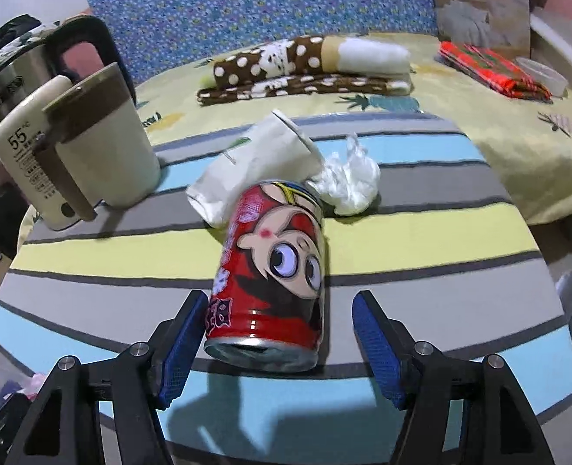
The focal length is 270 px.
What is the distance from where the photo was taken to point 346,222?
0.589ft

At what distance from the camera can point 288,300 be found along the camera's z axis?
10.3 centimetres

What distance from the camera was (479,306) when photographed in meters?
0.120

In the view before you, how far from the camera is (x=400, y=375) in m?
0.067

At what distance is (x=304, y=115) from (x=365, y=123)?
0.228 meters

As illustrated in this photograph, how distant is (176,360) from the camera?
0.248 ft

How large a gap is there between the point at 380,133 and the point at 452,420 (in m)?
0.251

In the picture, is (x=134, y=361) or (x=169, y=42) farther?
(x=169, y=42)

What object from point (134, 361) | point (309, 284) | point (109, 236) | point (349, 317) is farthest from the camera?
point (109, 236)

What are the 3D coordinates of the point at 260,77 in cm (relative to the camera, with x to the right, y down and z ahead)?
(-5.7, -36.1, 54.8)

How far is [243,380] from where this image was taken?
0.400 feet

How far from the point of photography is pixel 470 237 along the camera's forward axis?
0.150m

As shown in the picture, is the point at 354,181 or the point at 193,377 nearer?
the point at 193,377

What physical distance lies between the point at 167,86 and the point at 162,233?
0.905 metres

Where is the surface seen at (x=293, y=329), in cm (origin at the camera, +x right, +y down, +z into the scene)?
(0.3, 3.7, 9.8)

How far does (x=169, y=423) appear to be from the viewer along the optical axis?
0.107m

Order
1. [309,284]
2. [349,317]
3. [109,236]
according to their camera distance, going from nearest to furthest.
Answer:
[309,284]
[349,317]
[109,236]

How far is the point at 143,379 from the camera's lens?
63mm

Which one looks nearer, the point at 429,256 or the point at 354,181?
the point at 429,256

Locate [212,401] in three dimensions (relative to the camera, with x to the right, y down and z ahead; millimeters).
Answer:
(-37, 88, 116)

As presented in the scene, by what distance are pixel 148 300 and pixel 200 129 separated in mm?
431

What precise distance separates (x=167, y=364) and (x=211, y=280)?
10.0cm

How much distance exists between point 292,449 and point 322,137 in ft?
0.846
